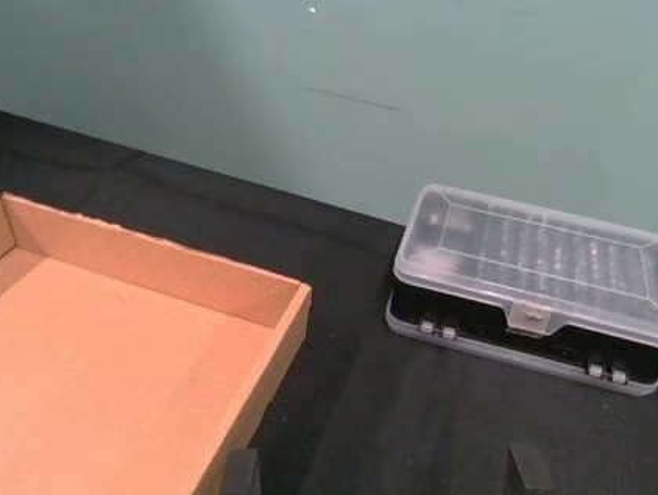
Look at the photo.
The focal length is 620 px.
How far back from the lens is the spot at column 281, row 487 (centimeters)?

The camera is 27.6 cm from the spot at column 281, row 487.

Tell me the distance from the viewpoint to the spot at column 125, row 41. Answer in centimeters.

I'd say 74.3 cm.

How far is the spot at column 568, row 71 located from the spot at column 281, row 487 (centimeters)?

The distance is about 47.3 cm.

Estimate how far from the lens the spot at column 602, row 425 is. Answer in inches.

About 12.5 in.

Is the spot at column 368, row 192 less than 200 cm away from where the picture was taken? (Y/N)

Y

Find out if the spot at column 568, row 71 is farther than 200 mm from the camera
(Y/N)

Y

